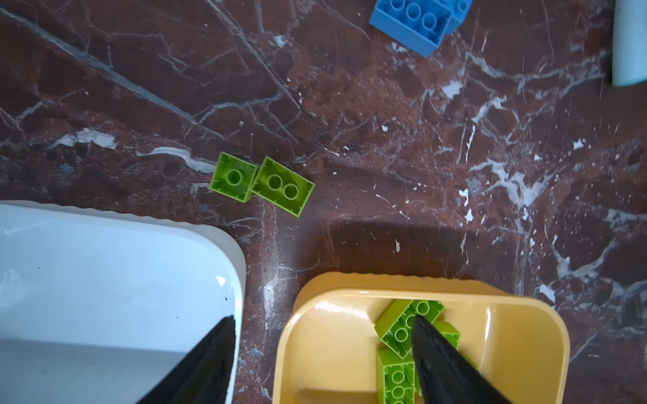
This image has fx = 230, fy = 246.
1. Suppose someone at the camera is told the blue lego at (416, 21) is rightward of the lime green lego at (234, 174). Were they told the truth?
yes
2. To get closer to the lime green lego at (234, 174), which way should the gripper slide sideways in the camera's view, right or left?
left
3. If I crop the image to keep only what lies right of the gripper, will the blue lego at (416, 21) still be in the crop?
yes
